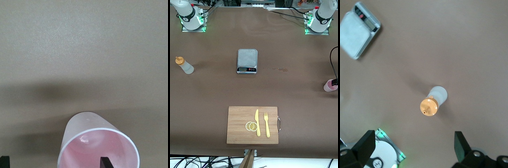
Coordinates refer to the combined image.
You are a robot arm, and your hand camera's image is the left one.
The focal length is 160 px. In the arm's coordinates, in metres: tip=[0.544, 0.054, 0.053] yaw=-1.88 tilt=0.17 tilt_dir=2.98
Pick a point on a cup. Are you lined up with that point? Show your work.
Cup: pixel (89, 136)
Spot straight below the gripper: (55, 160)
Error right in the picture ~ 0.045 m
Error up in the picture ~ -0.003 m
Picture right, in the arm's axes = (cos(yaw), sin(yaw)) = (cos(-1.88), sin(-1.88)) = (-0.304, -0.953)
Picture up, in the arm's axes = (-sin(yaw), cos(yaw)) = (0.953, -0.304)
Move = error right * picture right + error up * picture up = 0.045 * (-0.304, -0.953) + (-0.003) * (0.953, -0.304) = (-0.017, -0.042) m
New position = tip + move = (0.544, 0.054) + (-0.017, -0.042) = (0.527, 0.012) m
Distance to move = sqrt((-0.017)**2 + (-0.042)**2) = 0.045 m
Lined up (within 0.02 m)? 0.045 >= 0.02, so no
